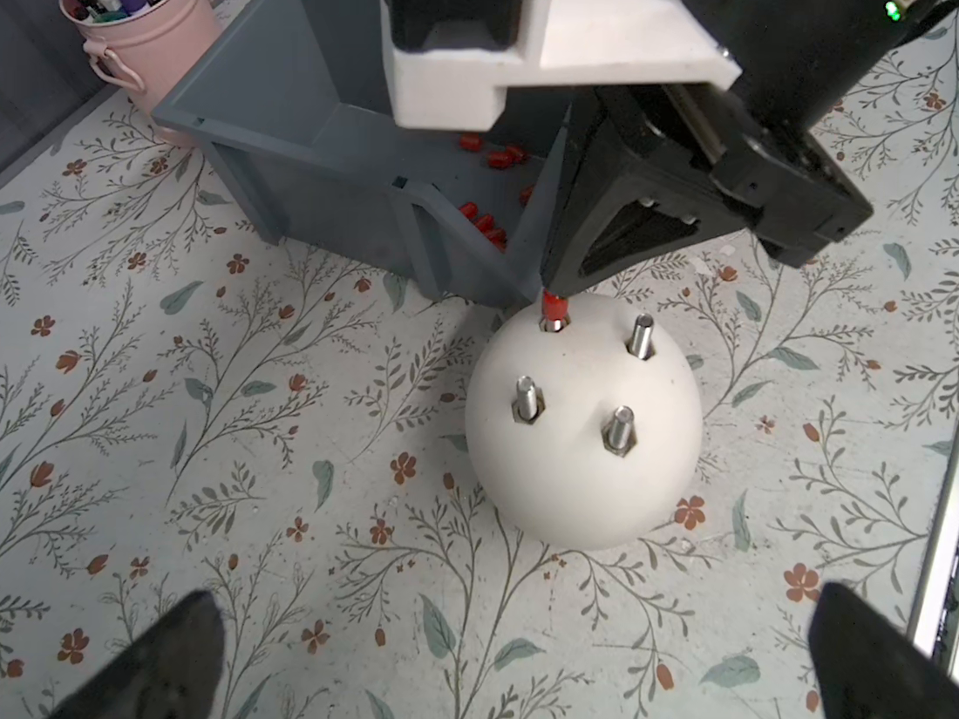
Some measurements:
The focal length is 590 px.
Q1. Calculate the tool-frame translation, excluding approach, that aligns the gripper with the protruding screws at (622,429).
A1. 4.6 cm to the right / 6.6 cm down

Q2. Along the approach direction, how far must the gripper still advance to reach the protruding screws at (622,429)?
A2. 12.3 cm

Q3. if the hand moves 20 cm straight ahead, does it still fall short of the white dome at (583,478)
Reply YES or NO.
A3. NO

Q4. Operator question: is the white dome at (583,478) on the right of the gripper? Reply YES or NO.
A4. YES

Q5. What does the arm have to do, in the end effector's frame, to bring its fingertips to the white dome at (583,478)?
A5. 3.2 cm to the right / 9.2 cm down / 12.4 cm forward

